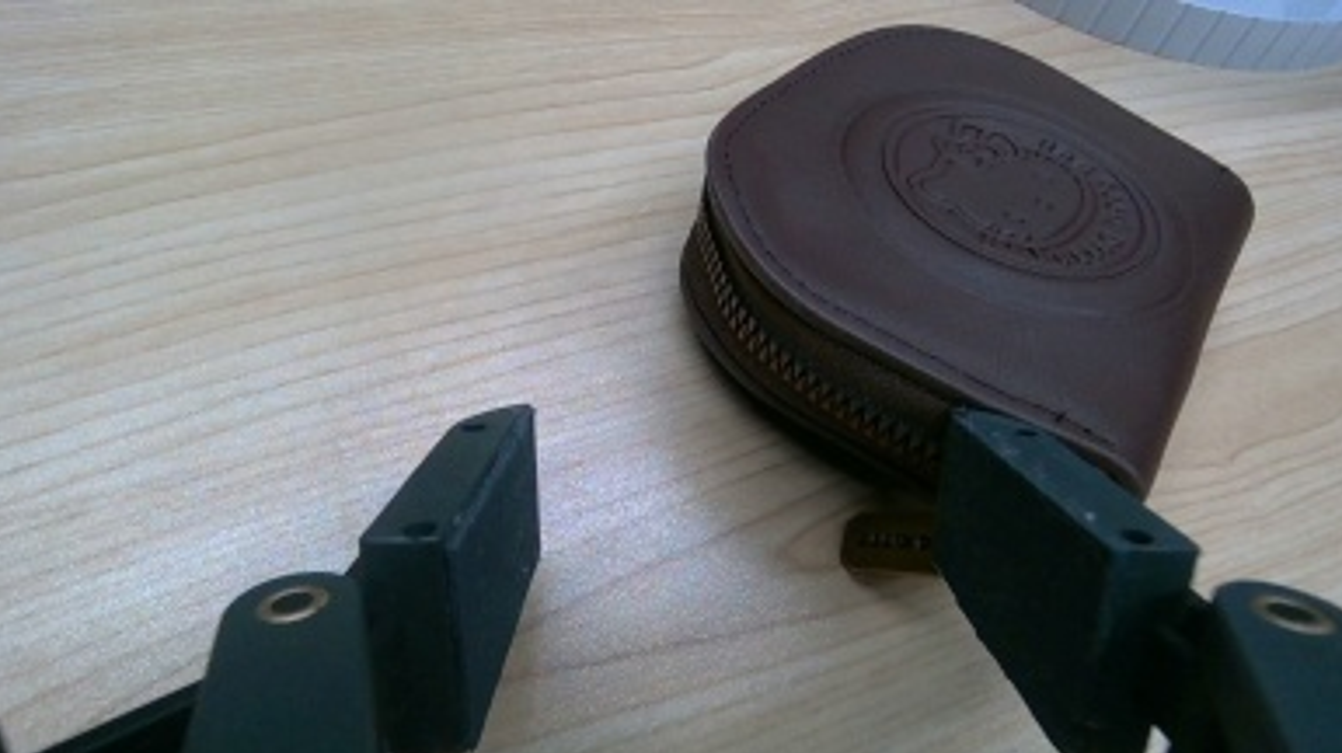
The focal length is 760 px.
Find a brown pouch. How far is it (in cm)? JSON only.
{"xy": [967, 238], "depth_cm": 12.4}
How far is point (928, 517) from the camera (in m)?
0.111
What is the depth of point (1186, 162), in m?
0.149
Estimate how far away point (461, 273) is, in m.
0.145
